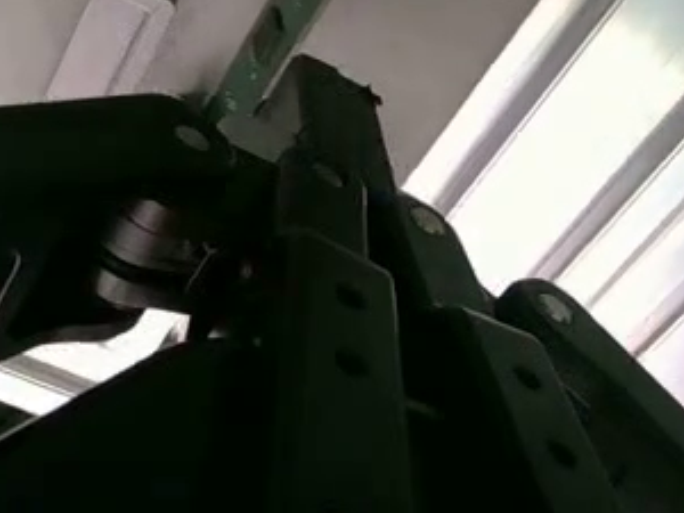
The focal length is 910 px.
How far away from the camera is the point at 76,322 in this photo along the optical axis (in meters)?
0.108

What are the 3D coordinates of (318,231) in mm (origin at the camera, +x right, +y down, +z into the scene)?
(-3, -3, 110)

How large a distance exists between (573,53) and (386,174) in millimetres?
98

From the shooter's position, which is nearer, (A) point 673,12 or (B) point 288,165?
(B) point 288,165

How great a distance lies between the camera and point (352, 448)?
0.076 meters

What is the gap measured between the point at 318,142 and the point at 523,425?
64mm

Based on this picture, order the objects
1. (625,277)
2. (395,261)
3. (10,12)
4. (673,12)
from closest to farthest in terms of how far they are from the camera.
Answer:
(395,261), (10,12), (673,12), (625,277)

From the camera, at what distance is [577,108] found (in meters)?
0.230

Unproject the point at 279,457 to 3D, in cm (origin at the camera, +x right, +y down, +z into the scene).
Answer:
(-0.5, 1.5, 7.1)

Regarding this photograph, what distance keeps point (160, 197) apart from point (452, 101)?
12.3cm

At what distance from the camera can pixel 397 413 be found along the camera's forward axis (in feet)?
0.275

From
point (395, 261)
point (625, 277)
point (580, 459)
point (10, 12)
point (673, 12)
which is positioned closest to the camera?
point (580, 459)

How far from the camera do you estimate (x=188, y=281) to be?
0.381ft

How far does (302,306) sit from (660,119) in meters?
0.171

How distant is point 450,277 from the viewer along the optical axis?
0.400 ft

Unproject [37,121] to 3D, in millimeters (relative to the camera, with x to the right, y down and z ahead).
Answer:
(-36, -16, 102)

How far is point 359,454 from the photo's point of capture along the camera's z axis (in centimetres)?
7.6

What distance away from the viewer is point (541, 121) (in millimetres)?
232

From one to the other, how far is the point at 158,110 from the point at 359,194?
0.100ft

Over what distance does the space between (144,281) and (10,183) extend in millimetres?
26

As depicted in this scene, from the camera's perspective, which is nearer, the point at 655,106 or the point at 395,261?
the point at 395,261

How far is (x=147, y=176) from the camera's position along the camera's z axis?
10.9 cm

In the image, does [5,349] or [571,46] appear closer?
[5,349]
